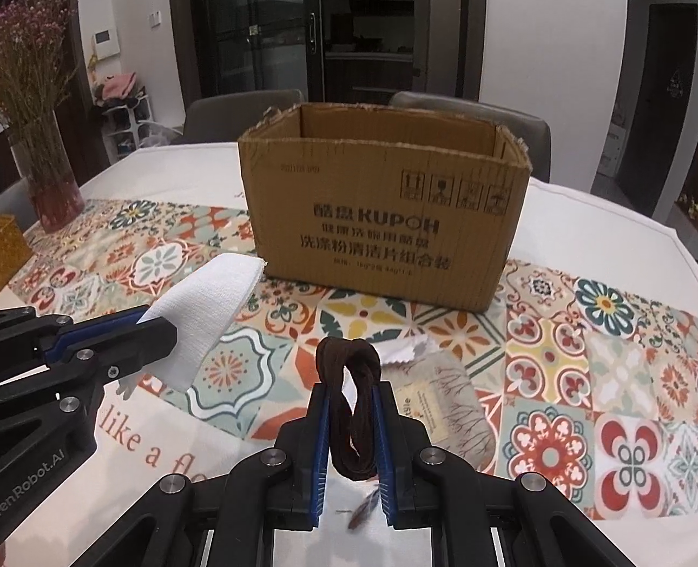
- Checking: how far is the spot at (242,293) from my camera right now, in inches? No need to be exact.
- 6 inches
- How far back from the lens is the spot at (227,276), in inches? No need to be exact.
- 6 inches
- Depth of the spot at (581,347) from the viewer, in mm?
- 268 millimeters
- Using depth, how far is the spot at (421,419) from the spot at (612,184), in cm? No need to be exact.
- 367 centimeters
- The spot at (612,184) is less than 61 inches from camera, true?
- No
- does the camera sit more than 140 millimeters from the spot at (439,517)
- No
